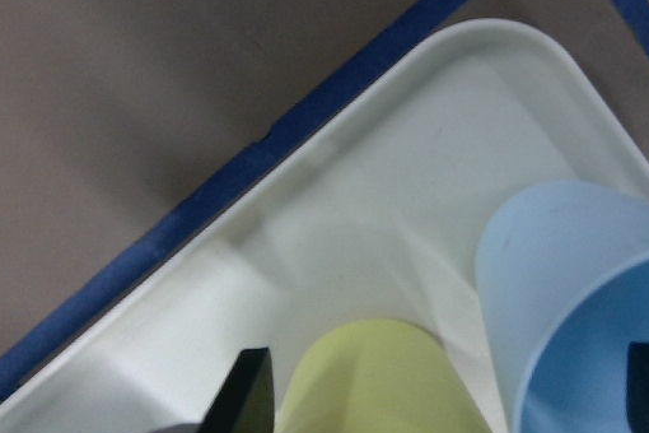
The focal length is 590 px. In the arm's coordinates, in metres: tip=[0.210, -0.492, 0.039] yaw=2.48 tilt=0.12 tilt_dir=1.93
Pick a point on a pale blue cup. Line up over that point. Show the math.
Pale blue cup: pixel (591, 269)
Spot straight below the gripper: (446, 359)
Offset right in the picture ≈ 0.025 m
Offset up in the picture ≈ 0.037 m
Picture right, in the arm's axes = (cos(yaw), sin(yaw)) = (cos(2.48), sin(2.48)) = (-0.789, 0.614)
Picture up, in the arm's axes = (-sin(yaw), cos(yaw)) = (-0.614, -0.789)
Move = offset right × picture right + offset up × picture up = 0.025 × (-0.789, 0.614) + 0.037 × (-0.614, -0.789) = (-0.042, -0.014) m
Target = tip + move = (0.210, -0.492) + (-0.042, -0.014) = (0.168, -0.506) m
Distance to move = √((-0.042)² + (-0.014)²) = 0.044 m
Lined up before the move (within 0.02 m)? 0.044 ≥ 0.02, so no
